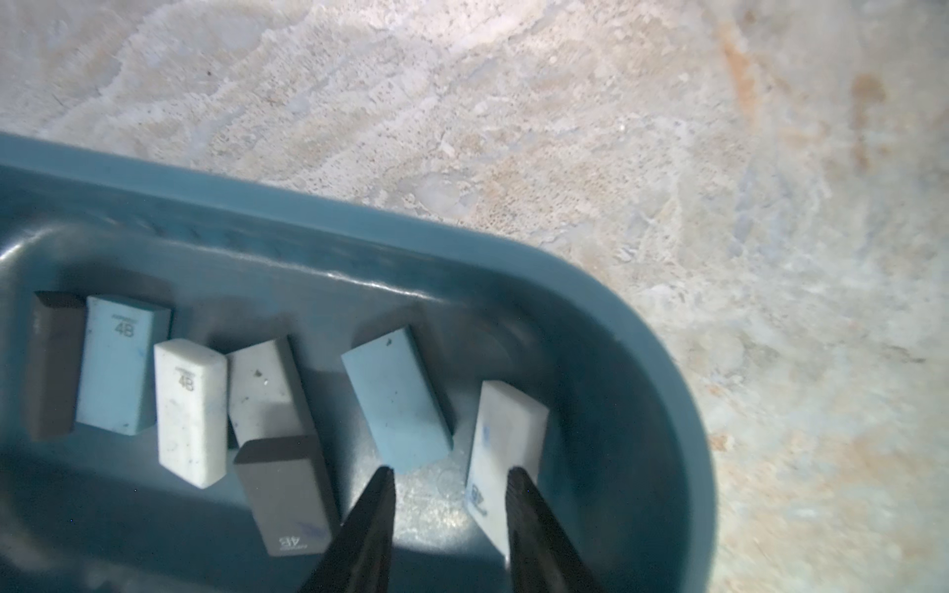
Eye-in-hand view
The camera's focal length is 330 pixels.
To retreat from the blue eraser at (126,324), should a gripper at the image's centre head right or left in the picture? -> Right
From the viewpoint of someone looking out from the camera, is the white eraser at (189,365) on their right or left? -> Left
